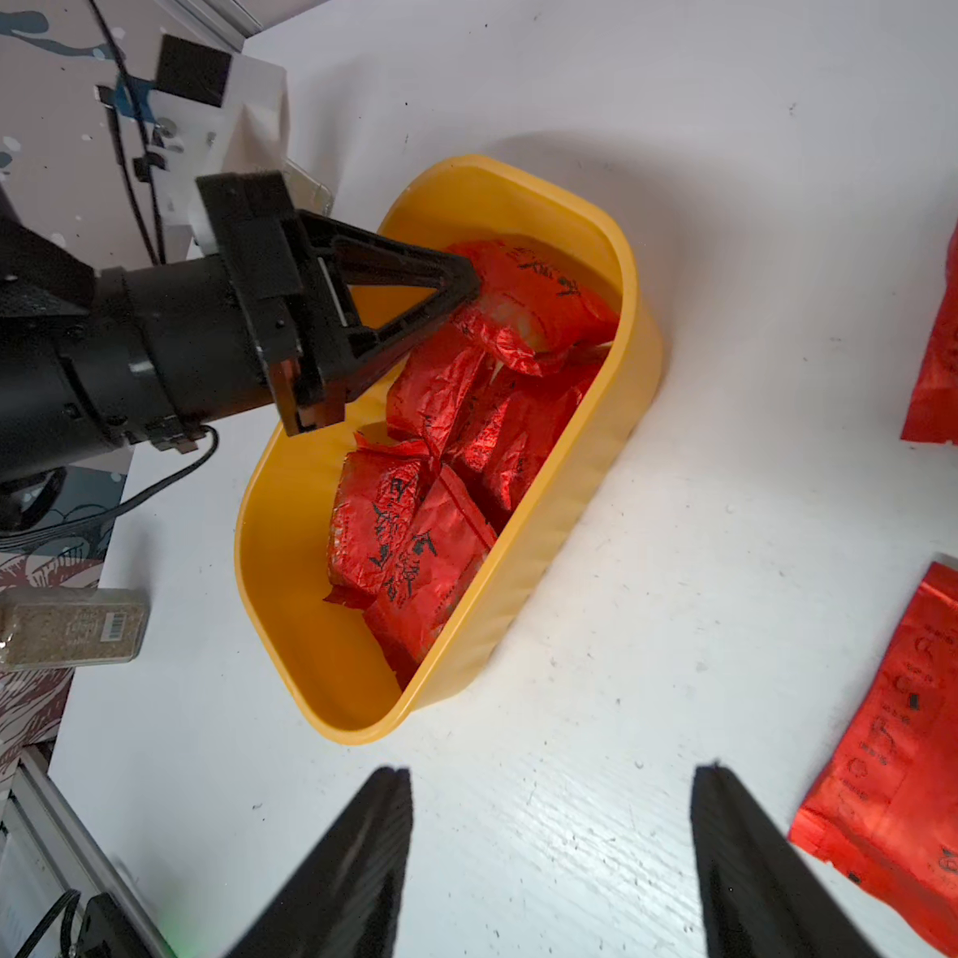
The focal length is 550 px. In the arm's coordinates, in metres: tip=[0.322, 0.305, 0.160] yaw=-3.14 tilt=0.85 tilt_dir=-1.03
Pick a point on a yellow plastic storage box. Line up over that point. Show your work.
Yellow plastic storage box: pixel (475, 197)
Going straight down, the gripper lands at: (735, 700)
Offset right in the image ≈ -0.099 m
Offset up in the image ≈ 0.221 m
Image right, in the arm's axes = (cos(yaw), sin(yaw)) = (cos(-3.14), sin(-3.14)) = (-1.000, -0.002)
Image up, in the arm's axes = (-sin(yaw), cos(yaw)) = (0.002, -1.000)
Move = offset right * image right + offset up * image up = -0.099 * (-1.000, -0.002) + 0.221 * (0.002, -1.000) = (0.099, -0.221) m
Goal = tip + move = (0.322, 0.305) + (0.099, -0.221) = (0.421, 0.084) m
Distance to move = sqrt(0.099^2 + (-0.221)^2) = 0.242 m
Lined up already (within 0.02 m)? 0.242 >= 0.02, so no
